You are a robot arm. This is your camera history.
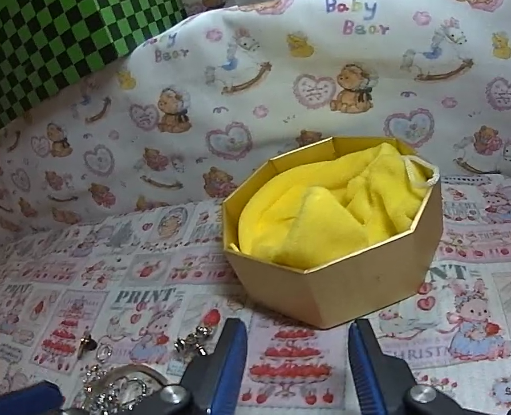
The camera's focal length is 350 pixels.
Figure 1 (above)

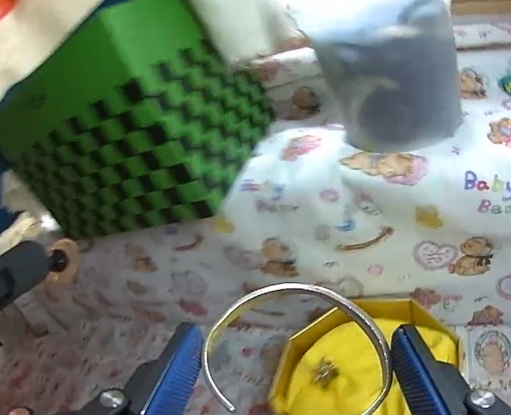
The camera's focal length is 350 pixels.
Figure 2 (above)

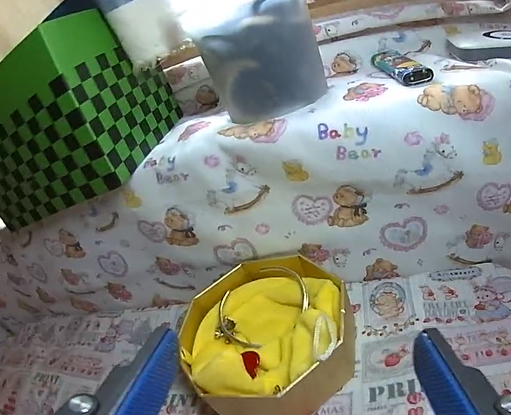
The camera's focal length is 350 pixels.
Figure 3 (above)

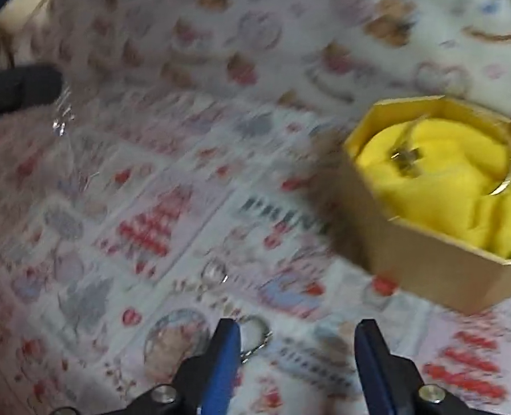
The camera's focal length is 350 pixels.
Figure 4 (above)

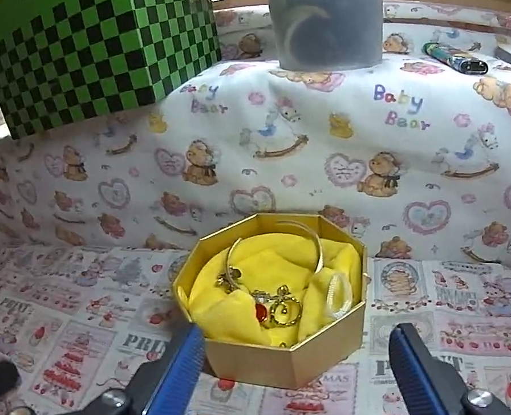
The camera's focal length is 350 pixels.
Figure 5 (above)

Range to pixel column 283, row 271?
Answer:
24.5 centimetres.
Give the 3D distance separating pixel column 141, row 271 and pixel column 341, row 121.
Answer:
20.8 centimetres.
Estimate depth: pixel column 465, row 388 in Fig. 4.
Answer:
10.7 centimetres.
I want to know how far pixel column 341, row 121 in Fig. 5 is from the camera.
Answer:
21.2 centimetres.
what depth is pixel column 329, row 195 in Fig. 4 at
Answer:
19.3 centimetres.
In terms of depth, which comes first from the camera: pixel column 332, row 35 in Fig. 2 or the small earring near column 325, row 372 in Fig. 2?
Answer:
Pixel column 332, row 35 in Fig. 2.
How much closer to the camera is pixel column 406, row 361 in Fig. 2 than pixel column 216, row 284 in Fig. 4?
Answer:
6.8 centimetres.
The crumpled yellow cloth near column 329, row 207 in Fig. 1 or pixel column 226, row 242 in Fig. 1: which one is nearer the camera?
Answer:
The crumpled yellow cloth near column 329, row 207 in Fig. 1.
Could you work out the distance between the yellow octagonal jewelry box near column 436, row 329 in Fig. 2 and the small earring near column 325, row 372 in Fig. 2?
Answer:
8.0 centimetres.
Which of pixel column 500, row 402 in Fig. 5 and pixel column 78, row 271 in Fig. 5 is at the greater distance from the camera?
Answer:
Pixel column 78, row 271 in Fig. 5.
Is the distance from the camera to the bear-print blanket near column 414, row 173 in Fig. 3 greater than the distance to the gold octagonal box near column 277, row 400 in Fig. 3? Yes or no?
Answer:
Yes.
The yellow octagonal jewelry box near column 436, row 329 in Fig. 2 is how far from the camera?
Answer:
19.1 centimetres.
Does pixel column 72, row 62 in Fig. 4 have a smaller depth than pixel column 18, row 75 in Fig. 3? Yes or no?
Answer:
No.
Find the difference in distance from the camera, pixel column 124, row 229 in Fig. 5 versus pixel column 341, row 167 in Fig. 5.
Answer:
8.8 centimetres.
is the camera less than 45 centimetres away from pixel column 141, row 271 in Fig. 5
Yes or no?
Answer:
Yes.
